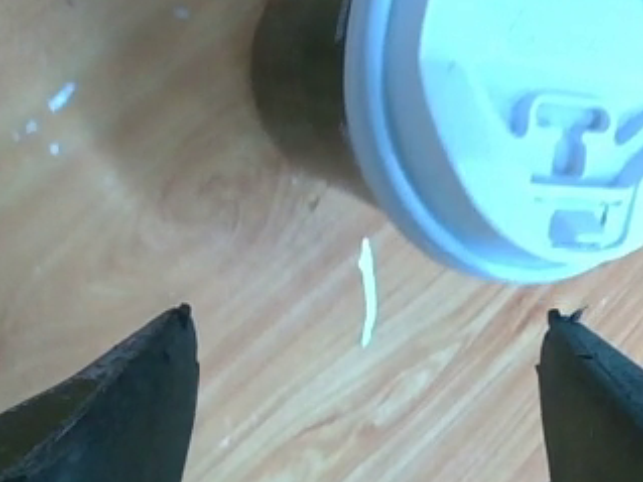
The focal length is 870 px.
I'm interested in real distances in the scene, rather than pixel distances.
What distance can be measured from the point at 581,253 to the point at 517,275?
0.01 m

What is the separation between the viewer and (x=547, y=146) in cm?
16.3

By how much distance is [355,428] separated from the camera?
0.28 m

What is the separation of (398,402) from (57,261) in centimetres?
11.7

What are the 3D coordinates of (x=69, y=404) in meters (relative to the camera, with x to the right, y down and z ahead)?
(-0.029, 0.019, 0.102)

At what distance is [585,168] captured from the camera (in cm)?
16.7

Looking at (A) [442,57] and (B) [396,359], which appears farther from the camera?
(B) [396,359]

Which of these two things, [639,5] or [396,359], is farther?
[396,359]

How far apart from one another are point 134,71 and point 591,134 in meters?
0.12

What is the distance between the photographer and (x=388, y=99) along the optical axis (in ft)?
0.50

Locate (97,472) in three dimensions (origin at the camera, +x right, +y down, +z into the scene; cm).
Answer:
(-2.4, 2.5, 9.5)

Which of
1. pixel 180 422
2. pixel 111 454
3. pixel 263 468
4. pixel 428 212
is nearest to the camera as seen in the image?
pixel 111 454

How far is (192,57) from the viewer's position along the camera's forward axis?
0.24 m

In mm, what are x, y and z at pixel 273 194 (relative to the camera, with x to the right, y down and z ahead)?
(-13, -13, 253)

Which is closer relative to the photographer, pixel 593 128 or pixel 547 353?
pixel 547 353

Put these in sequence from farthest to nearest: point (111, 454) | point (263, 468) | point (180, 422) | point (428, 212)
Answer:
point (263, 468) → point (428, 212) → point (180, 422) → point (111, 454)

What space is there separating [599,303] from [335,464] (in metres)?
0.12

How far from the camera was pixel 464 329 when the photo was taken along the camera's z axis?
290 millimetres

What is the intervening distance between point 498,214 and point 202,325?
0.382ft

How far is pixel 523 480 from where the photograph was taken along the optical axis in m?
0.31

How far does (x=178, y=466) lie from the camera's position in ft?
0.44

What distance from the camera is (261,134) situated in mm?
248

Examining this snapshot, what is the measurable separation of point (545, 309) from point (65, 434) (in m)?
0.24
